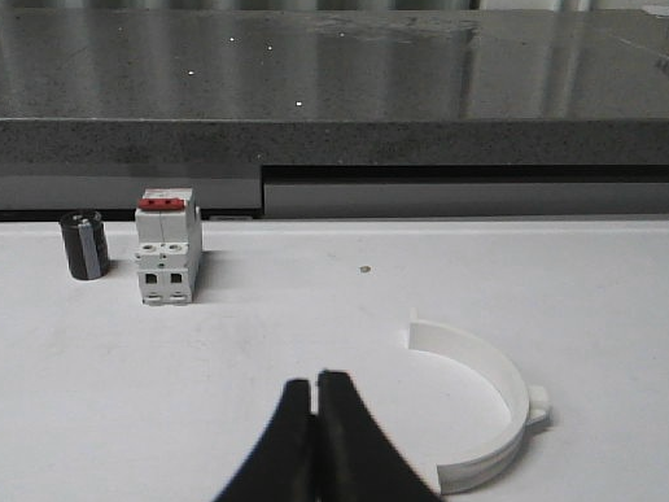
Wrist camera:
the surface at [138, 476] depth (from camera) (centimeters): 32.3
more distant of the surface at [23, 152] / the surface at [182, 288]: surface at [23, 152]
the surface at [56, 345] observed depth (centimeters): 41.4
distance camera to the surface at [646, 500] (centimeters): 31.9
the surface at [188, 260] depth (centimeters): 44.8
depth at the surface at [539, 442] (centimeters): 35.1
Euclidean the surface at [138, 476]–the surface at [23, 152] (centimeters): 32.8
